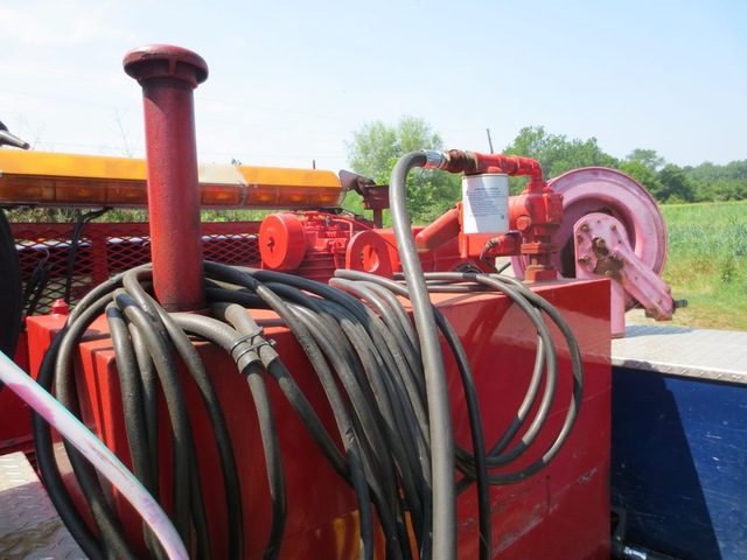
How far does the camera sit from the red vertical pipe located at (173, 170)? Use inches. Approx. 56.5 in.
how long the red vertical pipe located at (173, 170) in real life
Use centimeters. Approx. 48.0 cm.
